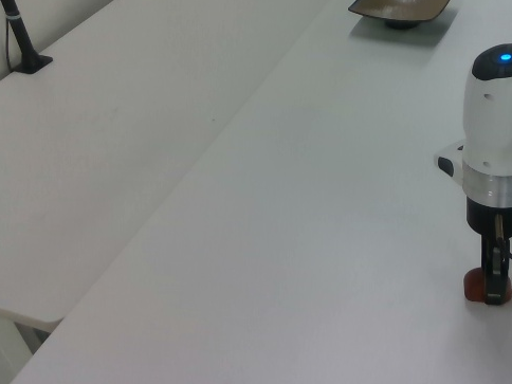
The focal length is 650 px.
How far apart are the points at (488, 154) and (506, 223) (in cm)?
10.4
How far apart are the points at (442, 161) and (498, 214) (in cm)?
9.4
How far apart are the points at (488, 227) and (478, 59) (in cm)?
21.1
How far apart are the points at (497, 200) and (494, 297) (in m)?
0.171
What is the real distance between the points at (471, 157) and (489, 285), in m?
0.173
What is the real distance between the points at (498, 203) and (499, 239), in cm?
6.2
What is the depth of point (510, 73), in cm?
66.9
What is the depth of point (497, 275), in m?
0.778
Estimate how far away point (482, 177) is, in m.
0.736
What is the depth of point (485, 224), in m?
0.781
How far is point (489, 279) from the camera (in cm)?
78.6
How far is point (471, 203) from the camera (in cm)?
78.5
